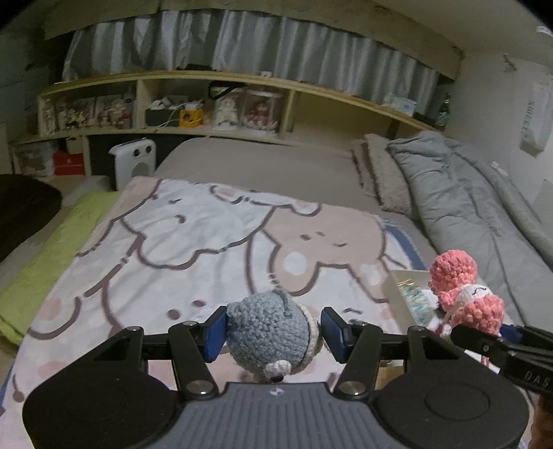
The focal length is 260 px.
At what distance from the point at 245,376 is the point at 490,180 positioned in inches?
41.76

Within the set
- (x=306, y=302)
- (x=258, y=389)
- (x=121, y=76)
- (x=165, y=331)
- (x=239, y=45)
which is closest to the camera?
(x=258, y=389)

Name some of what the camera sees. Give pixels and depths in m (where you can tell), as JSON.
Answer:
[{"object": "cartoon blanket", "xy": [207, 249], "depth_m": 0.476}, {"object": "green blanket", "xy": [45, 256]}, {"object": "grey crocheted toy", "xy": [268, 337], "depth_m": 0.120}, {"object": "wooden shelf", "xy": [207, 104], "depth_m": 1.052}, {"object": "white heater", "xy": [133, 166], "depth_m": 0.940}]

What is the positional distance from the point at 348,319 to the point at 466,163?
2.963 ft

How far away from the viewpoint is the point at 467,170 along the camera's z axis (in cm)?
77.4

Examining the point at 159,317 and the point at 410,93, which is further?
the point at 410,93

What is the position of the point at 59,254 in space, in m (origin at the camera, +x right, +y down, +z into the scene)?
(-0.592, 0.003, 0.517)

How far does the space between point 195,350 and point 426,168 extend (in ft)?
3.10

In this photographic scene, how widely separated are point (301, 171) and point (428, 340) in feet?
2.96

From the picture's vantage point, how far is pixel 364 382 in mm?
62

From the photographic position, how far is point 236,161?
868 mm

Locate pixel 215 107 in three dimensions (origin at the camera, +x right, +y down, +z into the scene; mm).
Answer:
(-284, -672, 1038)

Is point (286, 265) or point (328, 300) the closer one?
point (328, 300)

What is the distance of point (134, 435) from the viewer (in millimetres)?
38

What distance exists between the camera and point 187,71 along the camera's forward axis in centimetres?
84.9

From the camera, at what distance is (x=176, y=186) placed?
0.62m

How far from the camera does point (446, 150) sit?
2.609 ft

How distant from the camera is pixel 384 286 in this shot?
1.574 feet
